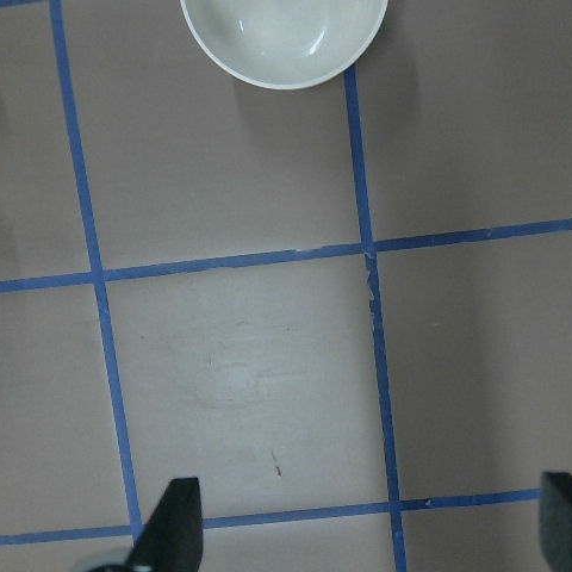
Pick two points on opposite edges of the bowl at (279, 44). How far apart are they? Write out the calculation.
True span ≈ 12.3 cm
Opposite edges: (199, 44), (368, 44)
Apparent span = 368 - 199 = 169 px
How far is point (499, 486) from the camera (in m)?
0.501
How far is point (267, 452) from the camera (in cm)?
50.2
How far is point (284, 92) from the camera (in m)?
0.464
